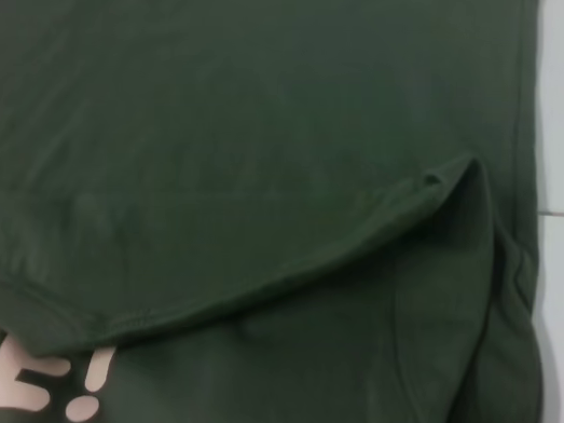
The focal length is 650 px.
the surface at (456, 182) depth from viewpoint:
273 mm
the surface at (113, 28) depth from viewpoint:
493 mm
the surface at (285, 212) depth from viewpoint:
336 mm
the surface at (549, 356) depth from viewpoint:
260 mm
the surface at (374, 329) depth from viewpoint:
280 mm
